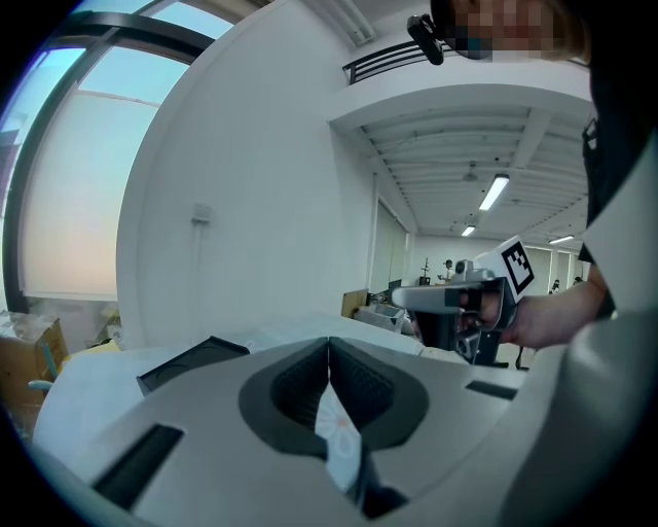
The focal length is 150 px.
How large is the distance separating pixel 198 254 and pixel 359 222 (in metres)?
1.619

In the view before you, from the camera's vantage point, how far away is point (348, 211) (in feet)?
5.230

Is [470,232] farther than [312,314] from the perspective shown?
Yes

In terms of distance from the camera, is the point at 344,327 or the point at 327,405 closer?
the point at 327,405

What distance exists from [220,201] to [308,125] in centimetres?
97.9

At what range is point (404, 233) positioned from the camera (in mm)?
4466

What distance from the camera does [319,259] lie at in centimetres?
128.9

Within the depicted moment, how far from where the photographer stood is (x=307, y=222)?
1.147m

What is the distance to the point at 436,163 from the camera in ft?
5.645

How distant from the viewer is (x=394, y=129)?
4.492 ft

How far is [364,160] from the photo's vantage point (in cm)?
183.0

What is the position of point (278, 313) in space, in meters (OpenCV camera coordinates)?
(-0.334, 0.350, 0.995)

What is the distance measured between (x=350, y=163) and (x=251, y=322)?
1783 millimetres

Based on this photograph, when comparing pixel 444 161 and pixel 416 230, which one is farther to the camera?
pixel 416 230

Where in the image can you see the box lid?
(192,360)

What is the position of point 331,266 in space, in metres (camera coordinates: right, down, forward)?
(0.038, 0.039, 1.437)

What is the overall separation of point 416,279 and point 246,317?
519.2 centimetres

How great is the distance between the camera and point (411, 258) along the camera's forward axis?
4.862 metres
